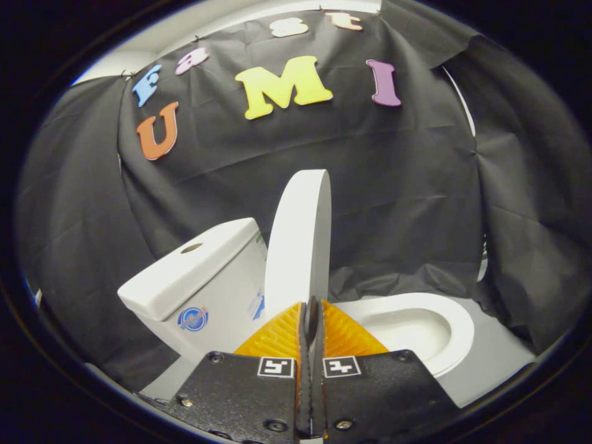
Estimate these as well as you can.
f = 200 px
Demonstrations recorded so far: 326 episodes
Operator: Depth to the white toilet lid seen at x=299, y=246, please. (Unit: metres)
Robot: 0.158
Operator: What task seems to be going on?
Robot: The gripper seems to be working with the raised lid of a toilet, perhaps to close it.
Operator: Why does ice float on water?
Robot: Ice floats because it is less dense than liquid water.
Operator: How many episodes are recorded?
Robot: So far, 326 episodes have been recorded.
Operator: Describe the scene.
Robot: A fisheye view shows a white toilet with its lid raised, in front of walls draped in black cloth. Colorful letters on the cloth spell "Fast UMI". A black gripper with orange ribbed fingers and square markers is at the bottom.
